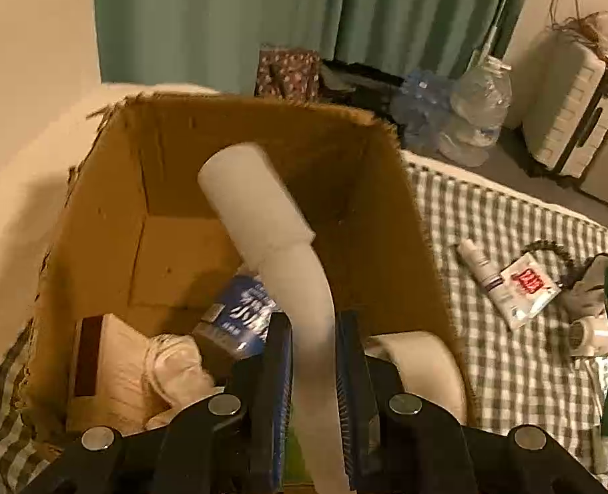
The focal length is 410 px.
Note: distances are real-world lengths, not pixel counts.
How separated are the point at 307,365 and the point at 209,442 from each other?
5.0 centimetres

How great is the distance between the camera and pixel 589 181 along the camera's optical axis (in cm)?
150.5

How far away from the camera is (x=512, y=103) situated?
1733 mm

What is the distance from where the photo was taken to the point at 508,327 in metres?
0.370

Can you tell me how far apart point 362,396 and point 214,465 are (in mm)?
33

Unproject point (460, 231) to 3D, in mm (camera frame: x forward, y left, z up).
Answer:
(438, -176, 15)

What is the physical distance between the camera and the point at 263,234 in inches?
4.70

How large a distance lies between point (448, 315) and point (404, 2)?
1889 millimetres

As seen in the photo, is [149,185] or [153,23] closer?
[149,185]

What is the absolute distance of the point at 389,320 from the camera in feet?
0.908

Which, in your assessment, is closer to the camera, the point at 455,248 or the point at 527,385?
the point at 527,385

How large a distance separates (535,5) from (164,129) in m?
1.866

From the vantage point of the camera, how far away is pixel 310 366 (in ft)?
0.371

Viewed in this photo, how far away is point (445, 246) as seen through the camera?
426mm

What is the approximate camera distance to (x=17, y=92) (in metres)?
0.352

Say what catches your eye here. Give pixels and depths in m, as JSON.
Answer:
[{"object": "green-and-white checked bed sheet", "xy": [494, 366], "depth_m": 0.341}, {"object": "wide cylindrical cap", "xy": [273, 233], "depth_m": 0.119}, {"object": "pale flat carton", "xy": [113, 366], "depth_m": 0.202}, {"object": "small white tube", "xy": [480, 266], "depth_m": 0.402}, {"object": "blue printed packet", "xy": [240, 313], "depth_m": 0.278}, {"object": "open brown cardboard box", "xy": [394, 193], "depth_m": 0.283}]

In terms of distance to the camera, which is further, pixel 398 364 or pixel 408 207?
pixel 408 207

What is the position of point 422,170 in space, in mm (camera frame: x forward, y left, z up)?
(480, -145, 92)
